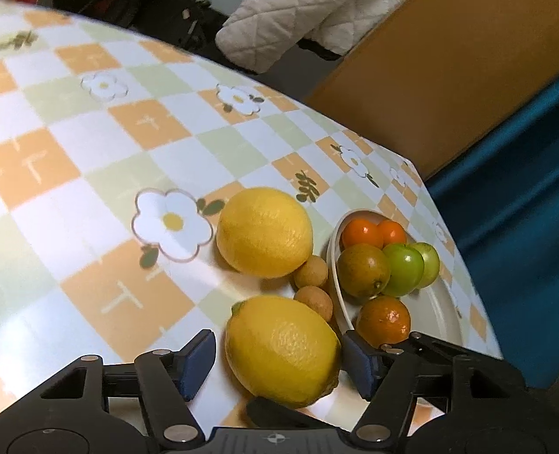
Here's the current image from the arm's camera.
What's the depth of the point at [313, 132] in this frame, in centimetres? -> 41.3 centimetres
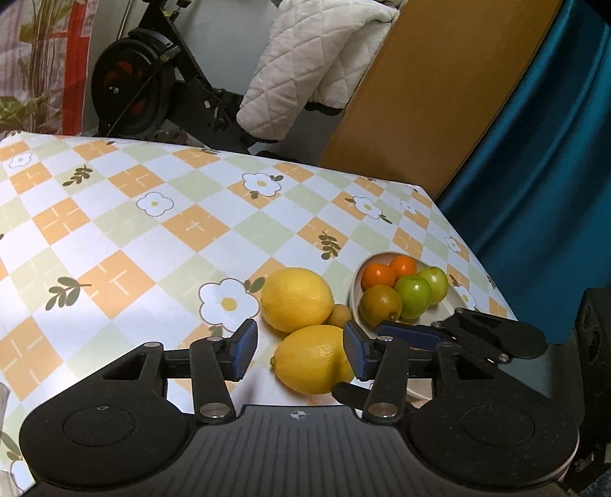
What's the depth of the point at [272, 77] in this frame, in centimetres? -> 64.1 centimetres
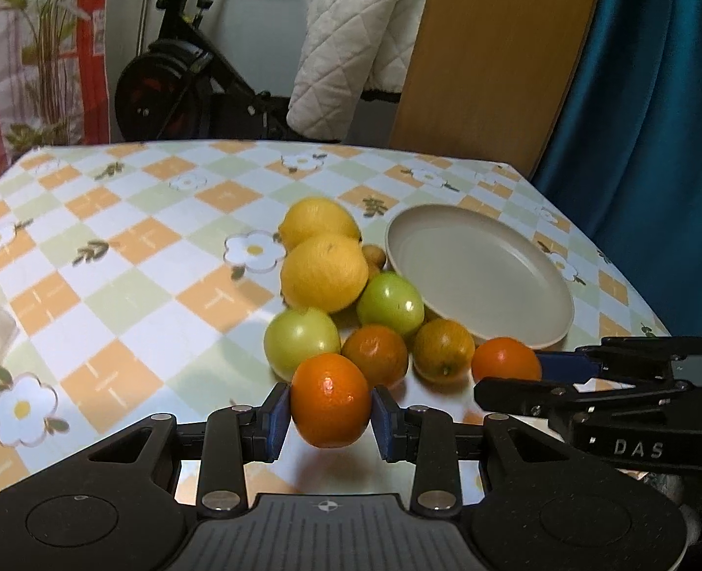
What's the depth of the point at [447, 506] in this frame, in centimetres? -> 5.7 centimetres
